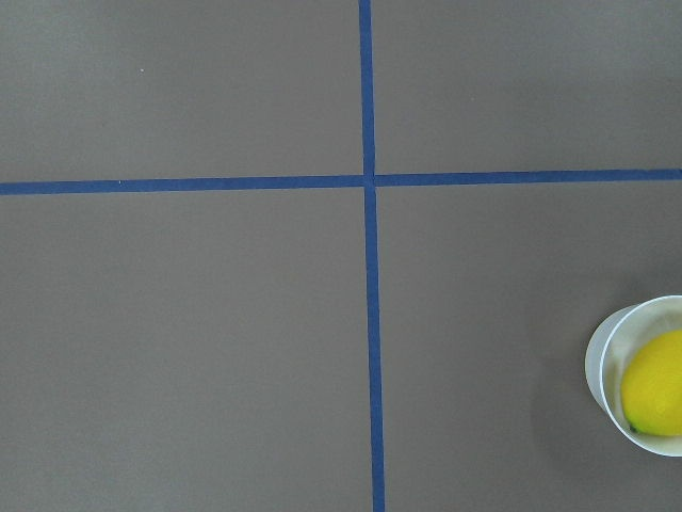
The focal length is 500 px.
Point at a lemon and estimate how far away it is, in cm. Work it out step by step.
Position in the image: (652, 379)
Opposite edges: (651, 340), (651, 433)
Size in pixels = 433 − 340 = 93 px
Real size ≈ 7.1 cm
Depth = focal length × real size / size in pixels = 500 × 7.1 / 93 = 38.2 cm
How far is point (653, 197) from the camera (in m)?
0.418
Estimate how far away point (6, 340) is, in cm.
40.4
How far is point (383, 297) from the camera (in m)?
0.412
